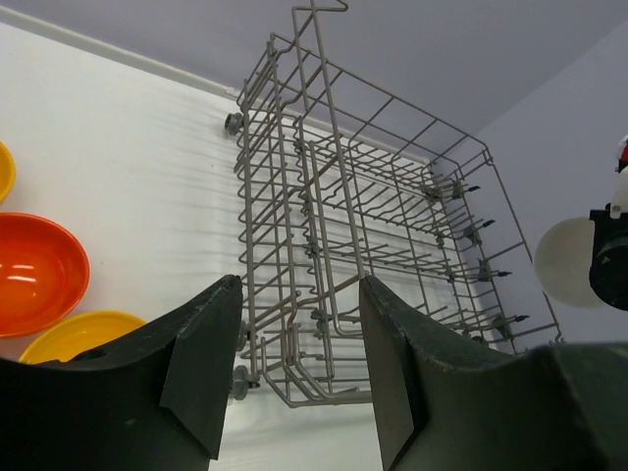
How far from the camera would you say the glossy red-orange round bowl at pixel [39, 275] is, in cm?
34.5
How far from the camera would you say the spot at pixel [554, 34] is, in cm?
67.3
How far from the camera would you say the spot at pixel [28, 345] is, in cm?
8.1
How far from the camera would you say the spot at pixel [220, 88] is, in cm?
63.3
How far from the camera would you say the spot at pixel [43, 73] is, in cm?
46.8
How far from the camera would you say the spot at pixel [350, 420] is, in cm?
48.6
